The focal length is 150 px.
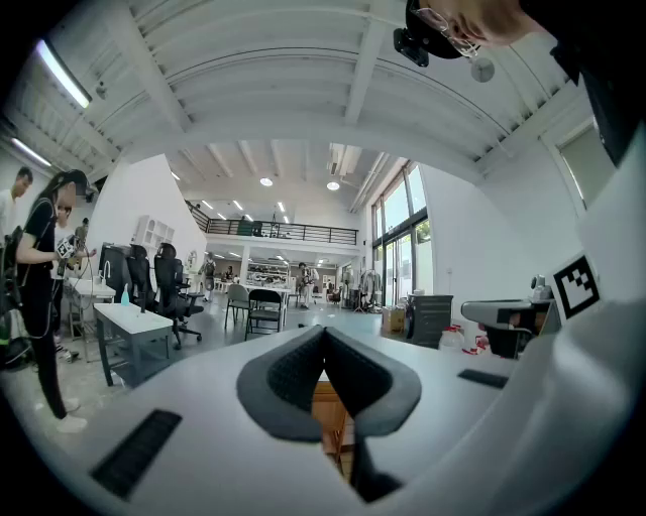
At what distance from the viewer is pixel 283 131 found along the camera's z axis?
47.07 inches

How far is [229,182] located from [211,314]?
614.3 centimetres

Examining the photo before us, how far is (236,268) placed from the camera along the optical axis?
225.75 inches

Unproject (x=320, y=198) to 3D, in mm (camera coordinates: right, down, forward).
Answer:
(-108, -2529, 6449)

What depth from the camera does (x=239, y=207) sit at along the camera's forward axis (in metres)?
6.273

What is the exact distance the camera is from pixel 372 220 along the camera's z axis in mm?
6013

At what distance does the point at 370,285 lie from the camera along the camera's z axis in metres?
4.847

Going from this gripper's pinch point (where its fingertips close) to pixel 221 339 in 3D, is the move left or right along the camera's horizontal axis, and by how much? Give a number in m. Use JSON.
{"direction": "left", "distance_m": 1.389}

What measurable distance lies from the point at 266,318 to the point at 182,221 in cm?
386.7

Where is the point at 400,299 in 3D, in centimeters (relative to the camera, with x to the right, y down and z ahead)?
(172.8, 100.2, 311.6)

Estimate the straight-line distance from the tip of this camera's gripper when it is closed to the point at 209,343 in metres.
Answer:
2.262

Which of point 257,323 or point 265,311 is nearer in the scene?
point 265,311

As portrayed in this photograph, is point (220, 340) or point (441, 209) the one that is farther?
point (441, 209)

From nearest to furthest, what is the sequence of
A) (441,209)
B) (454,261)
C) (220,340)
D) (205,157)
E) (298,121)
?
(298,121)
(220,340)
(454,261)
(441,209)
(205,157)

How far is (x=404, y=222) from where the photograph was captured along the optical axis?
381.1 cm

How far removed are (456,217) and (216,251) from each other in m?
7.622

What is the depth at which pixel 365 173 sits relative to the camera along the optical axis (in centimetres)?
534.8

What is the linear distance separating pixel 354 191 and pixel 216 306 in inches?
265.42

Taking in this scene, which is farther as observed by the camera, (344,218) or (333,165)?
(344,218)

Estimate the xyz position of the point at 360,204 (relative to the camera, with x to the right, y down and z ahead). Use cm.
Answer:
(163.5, -221.5, 626.5)

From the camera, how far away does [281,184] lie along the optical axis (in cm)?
636.4

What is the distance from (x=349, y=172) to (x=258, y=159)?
3720 millimetres

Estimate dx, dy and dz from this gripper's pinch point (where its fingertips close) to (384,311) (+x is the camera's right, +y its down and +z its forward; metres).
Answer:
(1.285, 1.151, 2.869)

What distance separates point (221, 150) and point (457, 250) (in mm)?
7800

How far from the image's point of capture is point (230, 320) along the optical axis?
2536 millimetres

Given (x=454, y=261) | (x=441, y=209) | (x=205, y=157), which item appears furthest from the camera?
(x=205, y=157)

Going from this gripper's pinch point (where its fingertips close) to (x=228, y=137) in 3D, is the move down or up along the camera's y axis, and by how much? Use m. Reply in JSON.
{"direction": "up", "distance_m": 1.277}
